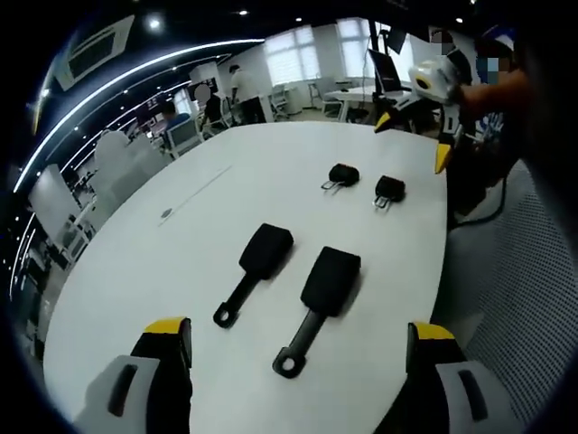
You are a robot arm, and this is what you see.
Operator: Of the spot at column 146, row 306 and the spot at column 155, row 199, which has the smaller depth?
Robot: The spot at column 146, row 306.
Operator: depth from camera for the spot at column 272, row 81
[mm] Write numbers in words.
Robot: Three thousand seven hundred one millimetres.
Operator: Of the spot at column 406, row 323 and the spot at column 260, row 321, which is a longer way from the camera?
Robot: The spot at column 260, row 321.
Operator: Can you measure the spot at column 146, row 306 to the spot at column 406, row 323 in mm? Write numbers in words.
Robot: Three hundred eighty-nine millimetres.
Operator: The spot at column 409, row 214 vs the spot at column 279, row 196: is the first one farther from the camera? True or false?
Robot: False.
